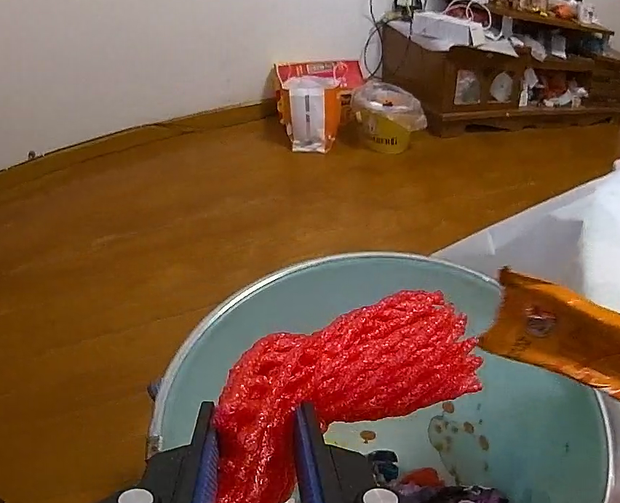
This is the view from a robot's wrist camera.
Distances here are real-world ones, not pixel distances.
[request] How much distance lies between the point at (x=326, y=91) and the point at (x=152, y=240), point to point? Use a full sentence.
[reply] Taking depth into account, the point at (x=326, y=91) and the point at (x=152, y=240) are 80.1 centimetres apart.
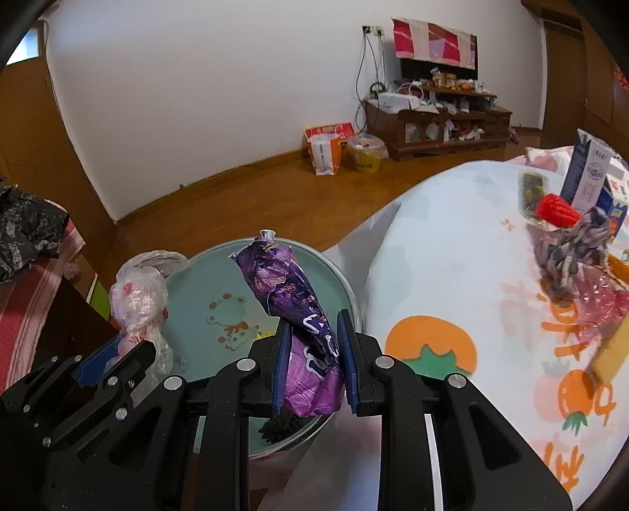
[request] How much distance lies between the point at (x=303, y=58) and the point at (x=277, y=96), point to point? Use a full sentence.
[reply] Taking depth into account, the point at (x=303, y=58) and the point at (x=277, y=96) are 36.2 centimetres apart.
